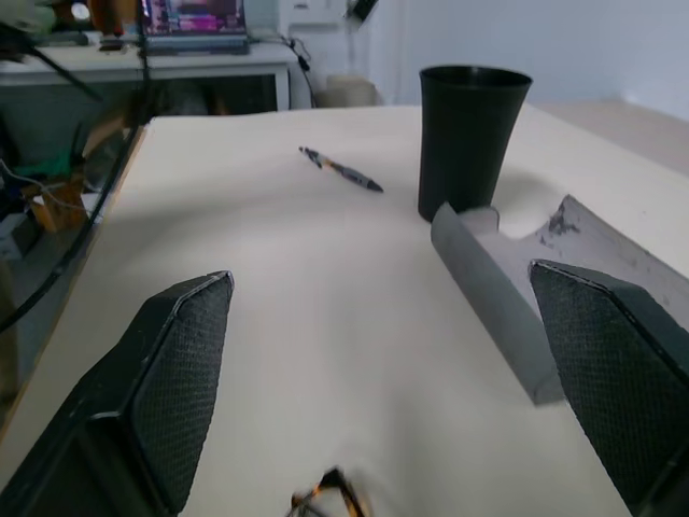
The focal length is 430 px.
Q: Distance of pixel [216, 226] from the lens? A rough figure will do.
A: 35 cm
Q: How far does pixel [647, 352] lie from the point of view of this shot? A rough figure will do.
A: 6 cm
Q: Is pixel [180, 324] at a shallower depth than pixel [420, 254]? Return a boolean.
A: true
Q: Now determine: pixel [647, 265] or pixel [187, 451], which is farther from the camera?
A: pixel [647, 265]
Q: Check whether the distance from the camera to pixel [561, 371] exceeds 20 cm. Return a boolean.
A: false
